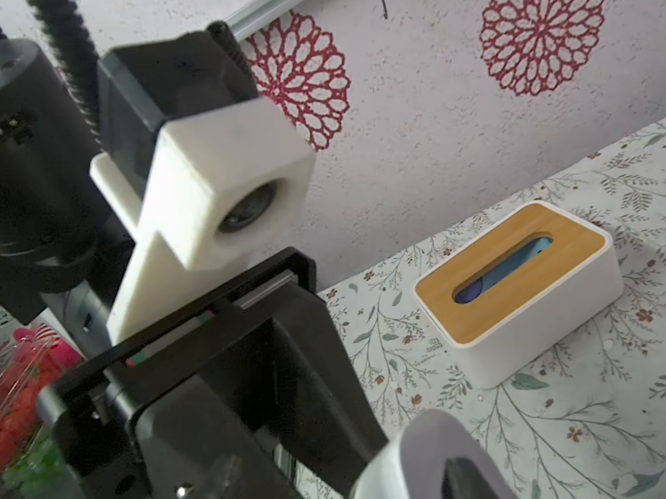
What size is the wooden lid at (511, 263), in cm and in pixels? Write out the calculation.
Physical span ≈ 17.3 cm
Edges: (434, 319), (573, 219)
Span in pixels = √((573 − 434)² + (319 − 219)²) = 171 px
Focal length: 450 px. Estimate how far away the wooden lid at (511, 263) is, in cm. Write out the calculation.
Depth = focal length × physical span / span in pixels = 450 × 17.3 / 171 = 45.5 cm
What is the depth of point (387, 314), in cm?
59.3
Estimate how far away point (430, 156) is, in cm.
69.7
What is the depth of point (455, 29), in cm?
61.4
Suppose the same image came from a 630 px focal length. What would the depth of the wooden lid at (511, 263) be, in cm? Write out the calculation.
Depth = focal length × physical span / span in pixels = 630 × 17.3 / 171 = 63.7 cm
